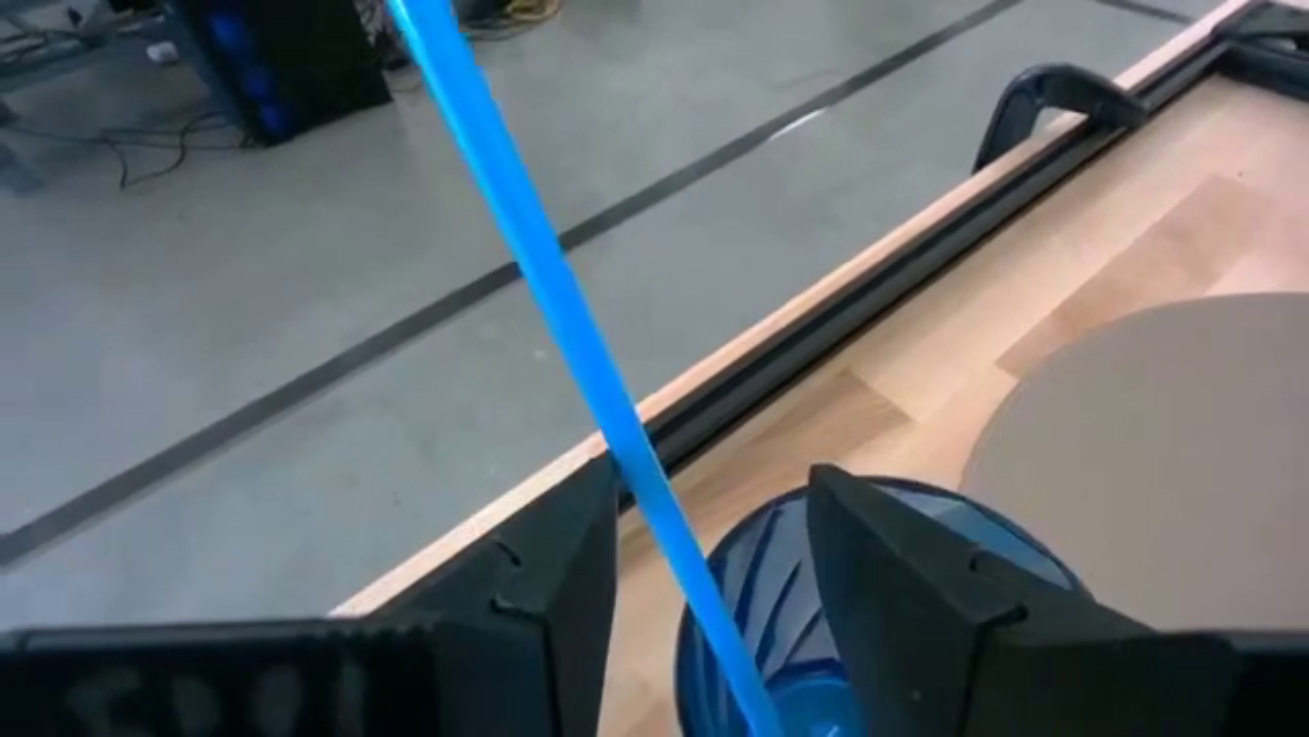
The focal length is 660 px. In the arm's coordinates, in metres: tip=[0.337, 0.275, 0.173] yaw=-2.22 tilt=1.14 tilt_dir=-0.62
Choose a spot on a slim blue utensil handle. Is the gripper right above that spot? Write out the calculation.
Slim blue utensil handle: at (543, 258)
Where the gripper would land: (719, 622)
Error right in the image ≈ -0.022 m
Error up in the image ≈ 0.003 m
Image right, in the arm's axes = (cos(yaw), sin(yaw)) = (cos(-2.22), sin(-2.22)) = (-0.605, -0.797)
Image up, in the arm's axes = (-sin(yaw), cos(yaw)) = (0.797, -0.605)
Move = error right × image right + error up × image up = -0.022 × (-0.605, -0.797) + 0.003 × (0.797, -0.605) = (0.016, 0.016) m
Goal = tip + move = (0.337, 0.275) + (0.016, 0.016) = (0.353, 0.291) m
Length of the move = √(0.016² + 0.016²) = 0.023 m
Lined up (within 0.02 m)? 0.023 ≥ 0.02, so no
